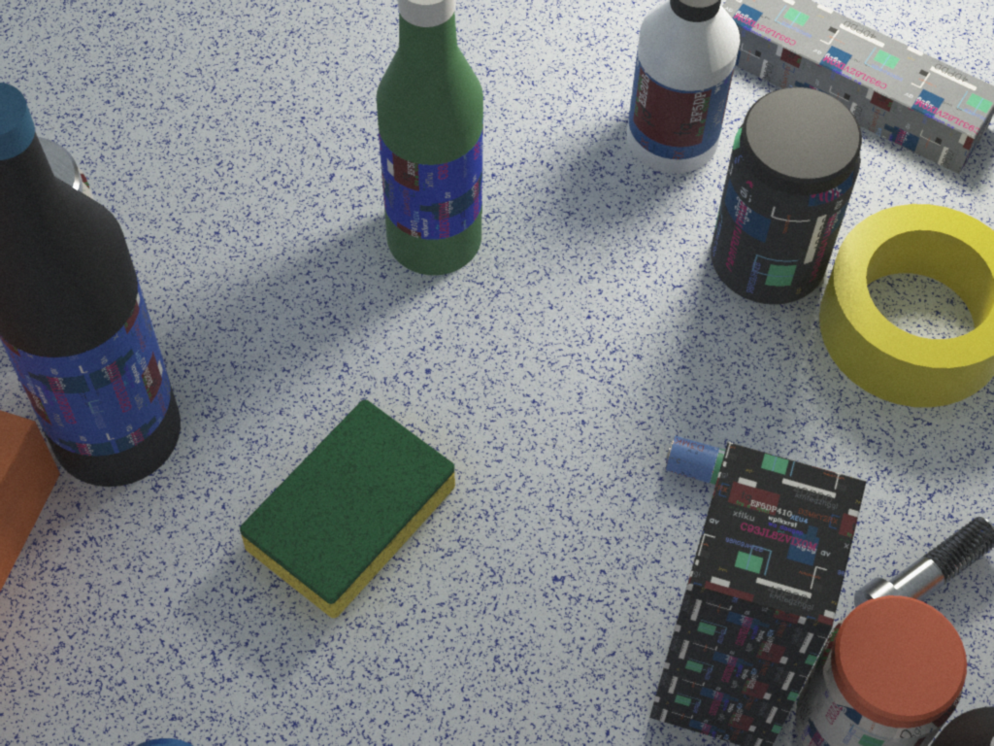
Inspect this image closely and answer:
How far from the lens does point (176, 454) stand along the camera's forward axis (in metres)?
1.004

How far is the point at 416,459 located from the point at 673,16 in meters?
0.300

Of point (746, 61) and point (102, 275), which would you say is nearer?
point (102, 275)

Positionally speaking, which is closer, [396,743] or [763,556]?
[763,556]

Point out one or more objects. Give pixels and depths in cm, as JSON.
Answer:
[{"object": "bottle", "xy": [431, 143], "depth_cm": 94.9}]

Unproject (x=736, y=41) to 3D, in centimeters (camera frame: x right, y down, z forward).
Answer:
(14.3, -19.9, 103.1)

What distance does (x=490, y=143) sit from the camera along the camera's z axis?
111.7 cm

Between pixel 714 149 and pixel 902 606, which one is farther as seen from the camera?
pixel 714 149

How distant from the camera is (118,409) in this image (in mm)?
923

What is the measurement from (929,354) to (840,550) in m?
0.250

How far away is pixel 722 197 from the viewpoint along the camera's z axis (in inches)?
40.14

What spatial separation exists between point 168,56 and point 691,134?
355mm

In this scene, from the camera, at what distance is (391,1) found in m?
1.175

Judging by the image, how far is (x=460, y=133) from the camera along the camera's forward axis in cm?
95.1

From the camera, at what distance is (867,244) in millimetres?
1025

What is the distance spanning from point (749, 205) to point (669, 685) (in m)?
0.280

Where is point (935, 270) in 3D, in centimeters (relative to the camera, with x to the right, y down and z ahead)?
(27.1, -6.3, 106.3)

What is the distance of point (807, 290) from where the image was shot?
3.446ft
